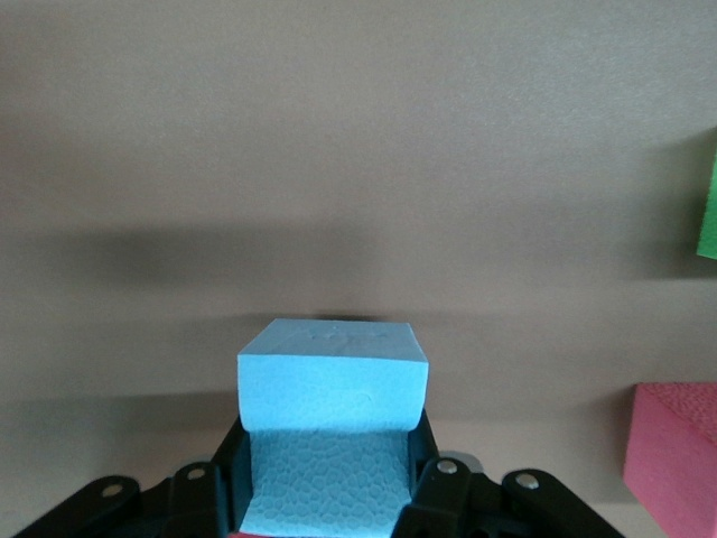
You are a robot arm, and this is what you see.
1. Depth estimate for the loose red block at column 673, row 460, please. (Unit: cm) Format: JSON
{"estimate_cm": 19.4}
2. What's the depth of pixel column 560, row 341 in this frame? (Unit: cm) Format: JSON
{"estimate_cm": 21.7}
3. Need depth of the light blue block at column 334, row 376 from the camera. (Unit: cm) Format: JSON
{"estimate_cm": 13.2}
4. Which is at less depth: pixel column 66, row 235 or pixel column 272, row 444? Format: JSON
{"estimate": "pixel column 272, row 444"}
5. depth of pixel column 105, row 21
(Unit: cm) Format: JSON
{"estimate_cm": 19.3}
